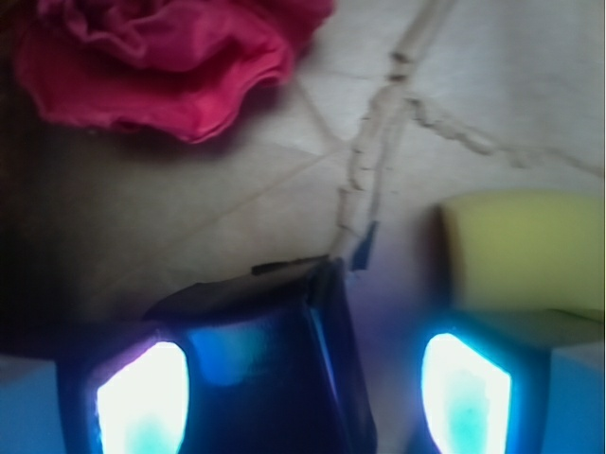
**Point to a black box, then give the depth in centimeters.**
(269,350), 6 cm

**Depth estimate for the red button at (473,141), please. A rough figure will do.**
Can't see any red button.

